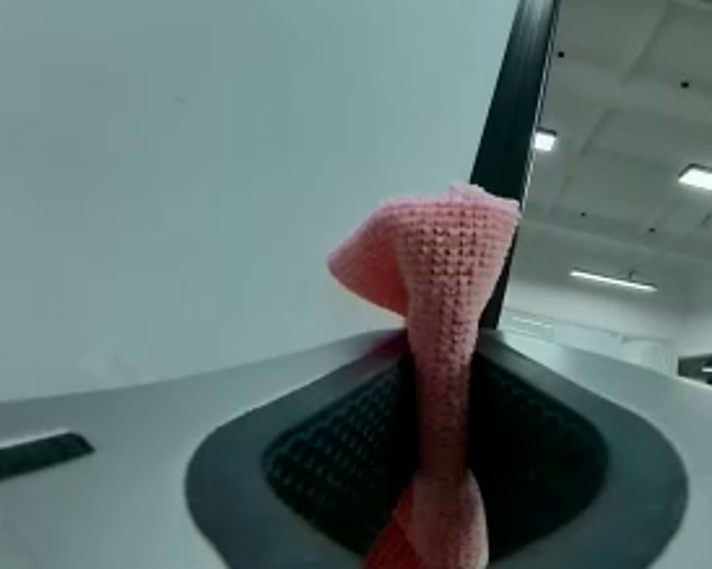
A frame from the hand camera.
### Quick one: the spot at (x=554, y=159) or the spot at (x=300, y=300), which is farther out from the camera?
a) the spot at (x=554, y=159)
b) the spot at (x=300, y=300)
a

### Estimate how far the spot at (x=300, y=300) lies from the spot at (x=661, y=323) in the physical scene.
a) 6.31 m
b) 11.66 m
a

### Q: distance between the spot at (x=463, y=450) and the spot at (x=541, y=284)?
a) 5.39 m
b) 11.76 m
a

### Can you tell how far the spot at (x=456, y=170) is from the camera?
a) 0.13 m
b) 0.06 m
a

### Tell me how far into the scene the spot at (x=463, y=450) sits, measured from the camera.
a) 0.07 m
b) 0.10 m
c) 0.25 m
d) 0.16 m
b

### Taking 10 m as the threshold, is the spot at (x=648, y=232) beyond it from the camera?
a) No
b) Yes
a

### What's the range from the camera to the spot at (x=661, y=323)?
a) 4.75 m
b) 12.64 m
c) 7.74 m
a

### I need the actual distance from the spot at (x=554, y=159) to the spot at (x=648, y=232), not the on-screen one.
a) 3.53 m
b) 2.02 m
b

